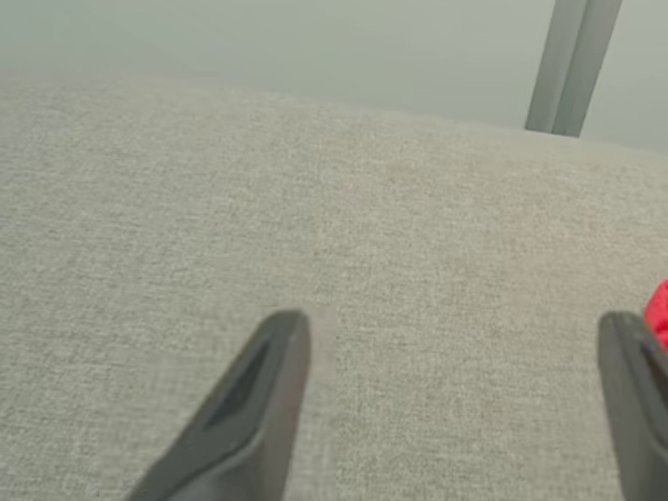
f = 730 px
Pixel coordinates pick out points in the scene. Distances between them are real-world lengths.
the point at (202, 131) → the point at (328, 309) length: 0.158 m
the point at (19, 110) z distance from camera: 0.397 m
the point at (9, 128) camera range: 0.379 m
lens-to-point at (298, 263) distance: 0.301 m
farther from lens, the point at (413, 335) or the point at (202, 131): the point at (202, 131)
